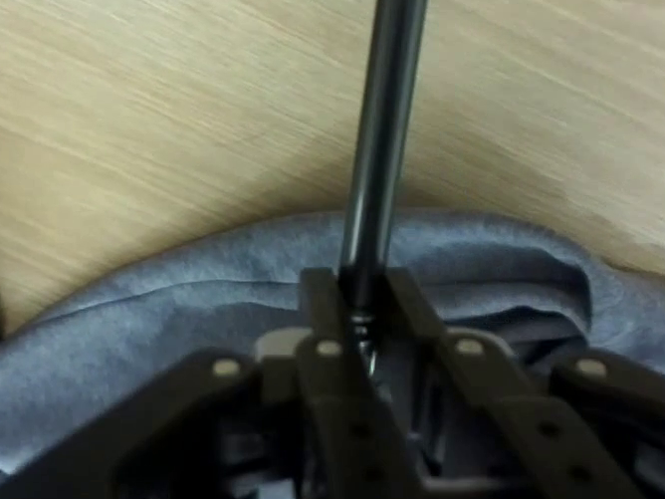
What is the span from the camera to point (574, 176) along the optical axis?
1.243 ft

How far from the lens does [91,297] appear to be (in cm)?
37.8

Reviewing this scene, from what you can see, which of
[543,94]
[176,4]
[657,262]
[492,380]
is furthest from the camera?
[657,262]

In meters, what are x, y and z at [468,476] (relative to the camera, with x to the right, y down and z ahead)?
(0.020, 0.034, 0.115)

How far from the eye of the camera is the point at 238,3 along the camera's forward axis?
1.096ft

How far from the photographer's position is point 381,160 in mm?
158

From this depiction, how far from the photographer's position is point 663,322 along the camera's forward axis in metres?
0.324

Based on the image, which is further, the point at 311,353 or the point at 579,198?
the point at 579,198

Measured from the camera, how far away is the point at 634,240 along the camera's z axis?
39.5 centimetres

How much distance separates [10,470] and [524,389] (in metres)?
0.356

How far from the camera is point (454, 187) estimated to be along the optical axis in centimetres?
37.8

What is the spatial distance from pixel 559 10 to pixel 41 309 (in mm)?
303

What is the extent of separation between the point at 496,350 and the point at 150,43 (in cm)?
26.2

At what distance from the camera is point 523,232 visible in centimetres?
32.4

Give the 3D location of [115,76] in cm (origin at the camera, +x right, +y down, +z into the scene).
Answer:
(-10.5, -8.5, 34.4)

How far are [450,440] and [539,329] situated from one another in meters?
0.223

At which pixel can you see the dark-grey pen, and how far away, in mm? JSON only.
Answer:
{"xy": [394, 77], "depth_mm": 152}

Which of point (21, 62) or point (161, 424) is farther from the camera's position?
point (21, 62)
